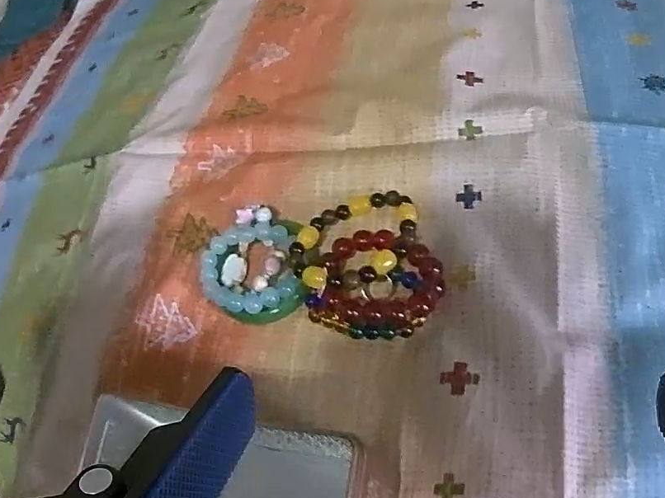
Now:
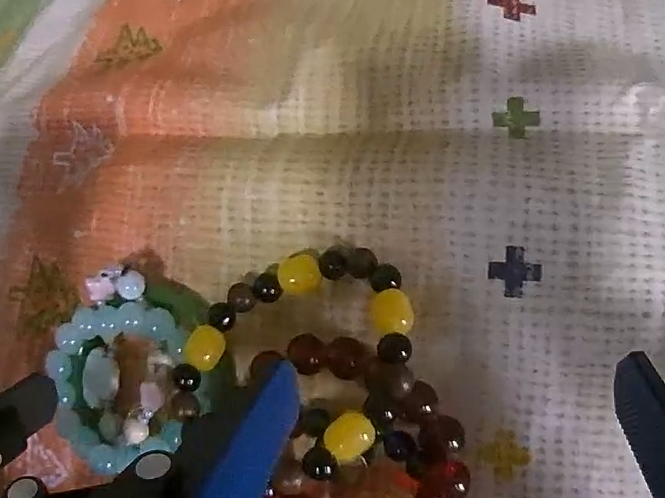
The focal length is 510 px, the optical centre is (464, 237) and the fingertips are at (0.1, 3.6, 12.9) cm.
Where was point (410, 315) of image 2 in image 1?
[415, 214]
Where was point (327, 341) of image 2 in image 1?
[374, 232]
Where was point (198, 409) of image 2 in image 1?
[303, 264]
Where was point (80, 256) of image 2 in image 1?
[224, 209]
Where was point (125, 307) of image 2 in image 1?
[259, 225]
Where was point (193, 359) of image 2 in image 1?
[302, 240]
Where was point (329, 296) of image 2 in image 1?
[375, 214]
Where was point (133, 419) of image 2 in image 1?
[260, 277]
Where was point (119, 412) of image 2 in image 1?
[247, 281]
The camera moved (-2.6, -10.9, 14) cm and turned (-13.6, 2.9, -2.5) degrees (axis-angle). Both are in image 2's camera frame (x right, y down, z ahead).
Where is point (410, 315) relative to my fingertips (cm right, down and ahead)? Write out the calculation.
In image 1: (415, 214)
Lens distortion: small
With the camera's turn undone = (415, 214) rotated by (13.6, -2.9, 2.5) degrees = (390, 86)
Disparity in y = 86 - 315 = -229 px
Pixels from centre = 86 - 237 = -151 px
Depth = (focal length * move down - pixels from centre * move ahead) / disparity = (510 * (-10.9) - (-151) * 14) / (-229) = (-5559 - (-2114)) / (-229) = -3445 / (-229) = 15.0 cm
Right of the camera = (x - centre x) * depth / focal length = (410 - 464) * 15.0 / 510 = -1.6 cm
Down from the camera = (y - centre y) * depth / focal length = (315 - 237) * 15.0 / 510 = 2.3 cm
From the fingertips = (right, down, depth) - fingertips = (-1.6, 2.3, 15.0) - (0.1, 3.6, 12.9) = (-1.7, -1.3, 2.1) cm
Is that point where the fingertips would close? no
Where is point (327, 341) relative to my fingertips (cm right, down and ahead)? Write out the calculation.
In image 1: (374, 232)
Lens distortion: small
With the camera's turn undone = (374, 232) rotated by (13.6, -2.9, 2.5) degrees = (347, 103)
Disparity in y = 103 - 341 = -238 px
Pixels from centre = 103 - 237 = -134 px
Depth = (focal length * move down - pixels from centre * move ahead) / disparity = (510 * (-10.9) - (-134) * 14) / (-238) = (-5559 - (-1876)) / (-238) = -3683 / (-238) = 15.5 cm
Right of the camera ~ -4.3 cm
Down from the camera ~ 3.3 cm
From the fingertips = (right, down, depth) - fingertips = (-4.3, 3.3, 15.5) - (0.1, 3.6, 12.9) = (-4.4, -0.3, 2.6) cm
Is that point where the fingertips would close? no
